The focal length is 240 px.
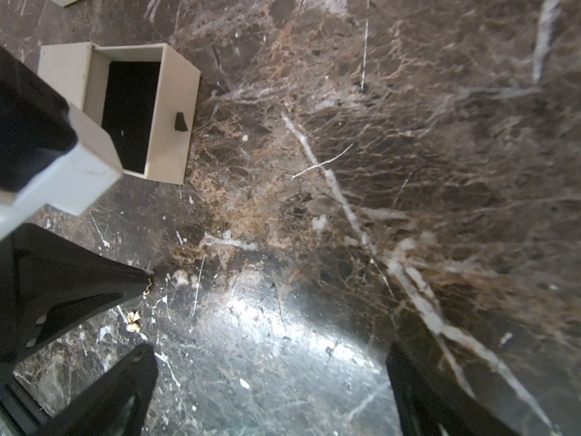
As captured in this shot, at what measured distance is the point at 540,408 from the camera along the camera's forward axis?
0.102 metres

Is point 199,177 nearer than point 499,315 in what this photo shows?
No

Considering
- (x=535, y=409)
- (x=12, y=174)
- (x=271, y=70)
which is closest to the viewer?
(x=12, y=174)

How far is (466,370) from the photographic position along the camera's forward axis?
0.362 feet

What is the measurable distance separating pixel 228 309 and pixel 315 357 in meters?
0.060

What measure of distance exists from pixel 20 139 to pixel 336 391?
16.3 centimetres

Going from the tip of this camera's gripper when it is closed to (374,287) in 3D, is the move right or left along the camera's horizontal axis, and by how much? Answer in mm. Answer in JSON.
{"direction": "right", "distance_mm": 48}

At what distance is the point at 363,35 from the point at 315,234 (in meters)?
0.098

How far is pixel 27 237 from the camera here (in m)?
0.116

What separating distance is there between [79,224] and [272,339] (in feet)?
0.716

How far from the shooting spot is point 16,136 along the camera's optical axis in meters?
0.066

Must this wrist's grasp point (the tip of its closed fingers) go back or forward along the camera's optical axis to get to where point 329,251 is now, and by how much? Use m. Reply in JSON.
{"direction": "forward", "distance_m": 0.037}

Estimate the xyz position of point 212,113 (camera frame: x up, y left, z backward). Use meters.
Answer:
(0.066, 0.053, -0.161)

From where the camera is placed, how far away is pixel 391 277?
4.76 inches

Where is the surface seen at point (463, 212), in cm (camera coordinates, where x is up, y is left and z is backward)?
(0.2, -7.4, -11.1)

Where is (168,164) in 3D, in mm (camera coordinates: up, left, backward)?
(33, 80, -153)

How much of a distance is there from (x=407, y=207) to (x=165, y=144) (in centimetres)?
14.2

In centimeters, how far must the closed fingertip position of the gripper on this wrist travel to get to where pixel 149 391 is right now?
4.9

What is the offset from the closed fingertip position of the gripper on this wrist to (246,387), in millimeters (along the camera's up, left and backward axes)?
(-49, 21, -56)

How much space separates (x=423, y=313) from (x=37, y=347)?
0.686ft

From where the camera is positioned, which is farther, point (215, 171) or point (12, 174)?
point (215, 171)

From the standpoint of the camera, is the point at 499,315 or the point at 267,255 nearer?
the point at 499,315

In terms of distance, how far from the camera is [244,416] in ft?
0.497

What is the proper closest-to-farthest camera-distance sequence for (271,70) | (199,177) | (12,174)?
(12,174), (271,70), (199,177)

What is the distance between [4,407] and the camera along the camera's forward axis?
0.282 meters

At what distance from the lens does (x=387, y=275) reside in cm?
12.2

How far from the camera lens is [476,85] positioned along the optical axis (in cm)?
10.9
